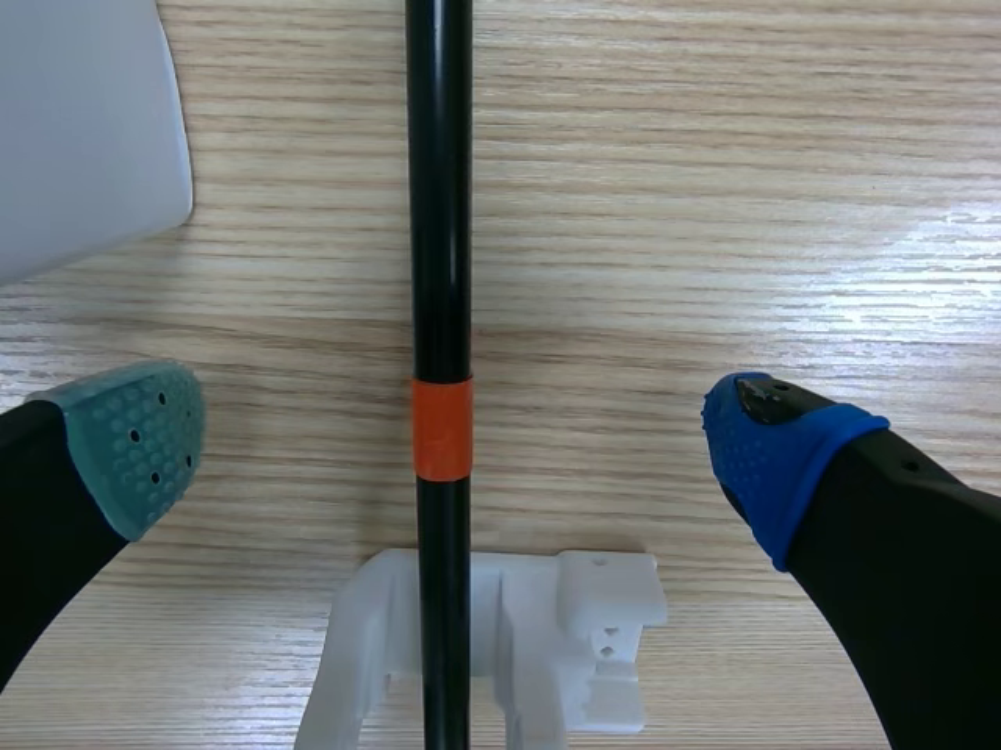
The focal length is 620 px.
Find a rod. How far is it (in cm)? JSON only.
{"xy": [438, 235], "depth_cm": 10.3}
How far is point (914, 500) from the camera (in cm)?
6.9
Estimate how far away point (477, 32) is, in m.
0.120
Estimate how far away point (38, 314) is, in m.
0.139
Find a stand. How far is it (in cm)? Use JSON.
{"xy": [579, 639], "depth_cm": 15.0}
